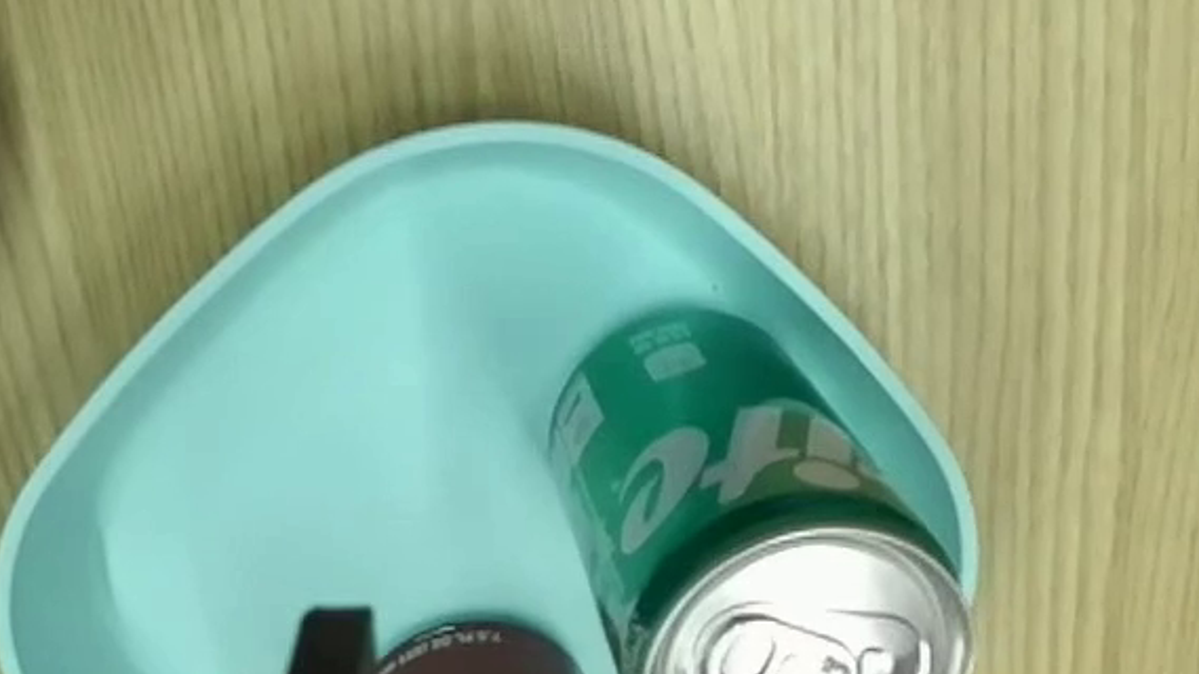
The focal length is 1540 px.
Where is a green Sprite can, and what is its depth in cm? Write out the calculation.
Position in the image: (774, 580)
Edges: (619, 662), (871, 465)
Size in the image = √((871 − 619)² + (662 − 465)²) = 320 px
Physical size ≈ 5.3 cm
Depth = focal length × physical size / size in the image = 1540 × 5.3 / 320 = 25.5 cm
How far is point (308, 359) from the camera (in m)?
0.324
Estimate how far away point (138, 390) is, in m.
0.307
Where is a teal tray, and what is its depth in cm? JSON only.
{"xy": [296, 464], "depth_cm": 33.5}
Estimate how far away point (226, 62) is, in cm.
29.8
